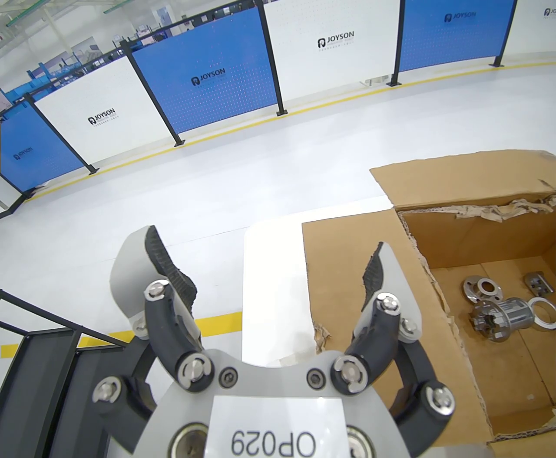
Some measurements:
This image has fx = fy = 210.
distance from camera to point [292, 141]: 213cm
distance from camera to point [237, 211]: 161cm
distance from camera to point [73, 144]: 264cm
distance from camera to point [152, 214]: 184cm
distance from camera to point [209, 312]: 114cm
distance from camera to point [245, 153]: 219cm
